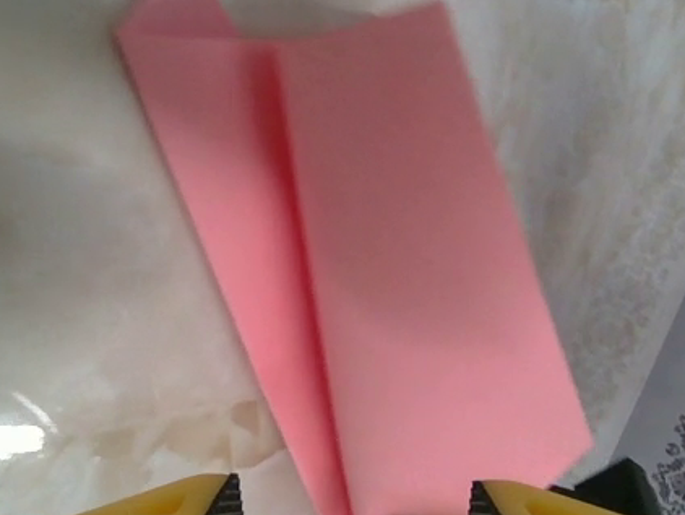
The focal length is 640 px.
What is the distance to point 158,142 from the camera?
0.111m

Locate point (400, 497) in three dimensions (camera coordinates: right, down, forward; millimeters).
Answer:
(15, 62, 161)

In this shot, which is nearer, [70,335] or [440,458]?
[70,335]

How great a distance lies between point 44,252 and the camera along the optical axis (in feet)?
0.334

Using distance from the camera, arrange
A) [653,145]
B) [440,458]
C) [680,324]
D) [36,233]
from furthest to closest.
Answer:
1. [680,324]
2. [653,145]
3. [440,458]
4. [36,233]

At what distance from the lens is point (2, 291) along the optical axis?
99 mm

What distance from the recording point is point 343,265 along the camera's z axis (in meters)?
0.142

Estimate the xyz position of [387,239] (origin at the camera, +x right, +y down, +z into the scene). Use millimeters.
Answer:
(10, -4, 141)

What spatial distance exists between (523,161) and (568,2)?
0.176 feet

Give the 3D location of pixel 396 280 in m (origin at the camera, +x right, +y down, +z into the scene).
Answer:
(0.012, 0.005, 0.144)

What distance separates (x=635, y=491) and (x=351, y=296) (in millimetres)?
127

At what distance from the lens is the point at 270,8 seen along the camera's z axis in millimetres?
119

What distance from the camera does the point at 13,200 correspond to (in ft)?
0.313

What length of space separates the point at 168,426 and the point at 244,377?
0.022 metres

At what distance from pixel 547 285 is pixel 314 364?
0.171 metres

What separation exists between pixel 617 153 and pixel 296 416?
0.222 metres

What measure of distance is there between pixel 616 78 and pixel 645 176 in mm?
111

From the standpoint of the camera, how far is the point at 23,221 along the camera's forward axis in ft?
0.320

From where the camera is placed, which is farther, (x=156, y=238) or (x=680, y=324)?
(x=680, y=324)

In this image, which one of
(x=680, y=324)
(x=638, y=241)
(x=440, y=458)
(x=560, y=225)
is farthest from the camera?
(x=680, y=324)

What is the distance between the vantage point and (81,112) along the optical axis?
99 millimetres

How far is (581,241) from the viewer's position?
311 mm
